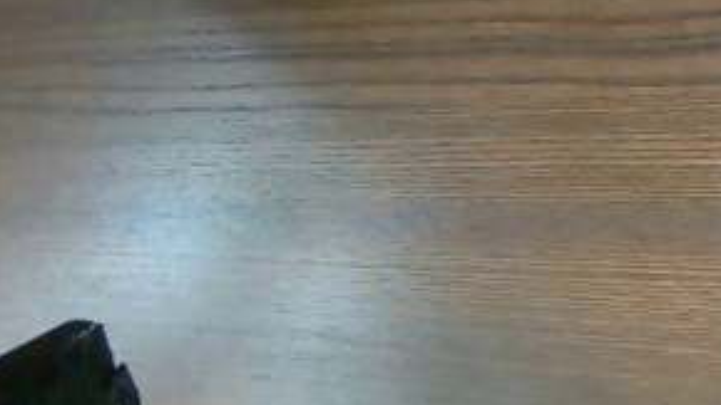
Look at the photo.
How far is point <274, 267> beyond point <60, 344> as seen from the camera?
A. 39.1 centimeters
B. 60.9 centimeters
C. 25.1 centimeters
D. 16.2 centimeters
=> C.
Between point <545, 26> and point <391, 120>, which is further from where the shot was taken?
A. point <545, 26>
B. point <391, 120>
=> B.
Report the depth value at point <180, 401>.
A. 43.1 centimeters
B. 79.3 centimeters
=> A.
